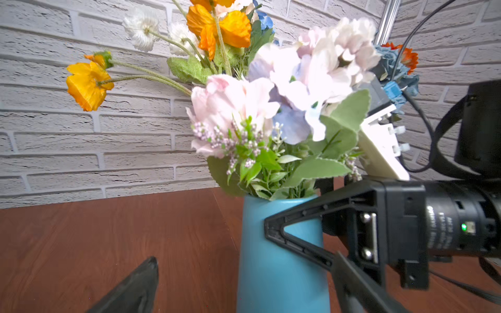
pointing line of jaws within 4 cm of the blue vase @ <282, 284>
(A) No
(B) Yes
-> A
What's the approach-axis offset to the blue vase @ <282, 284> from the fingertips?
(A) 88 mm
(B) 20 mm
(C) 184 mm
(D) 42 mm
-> B
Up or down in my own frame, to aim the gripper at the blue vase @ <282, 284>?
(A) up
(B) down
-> B
